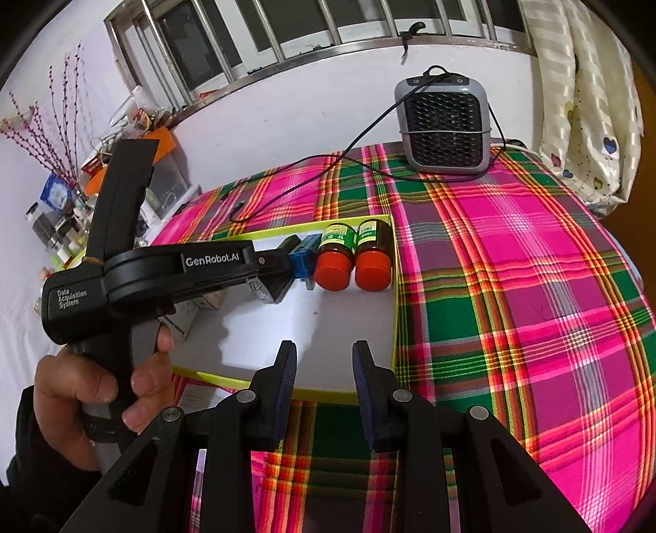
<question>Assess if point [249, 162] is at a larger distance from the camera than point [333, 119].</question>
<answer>Yes.</answer>
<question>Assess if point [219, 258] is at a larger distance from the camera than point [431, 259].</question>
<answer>No.</answer>
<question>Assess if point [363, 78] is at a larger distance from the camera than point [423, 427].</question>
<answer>Yes.</answer>
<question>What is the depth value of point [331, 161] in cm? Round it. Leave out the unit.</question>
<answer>41</answer>
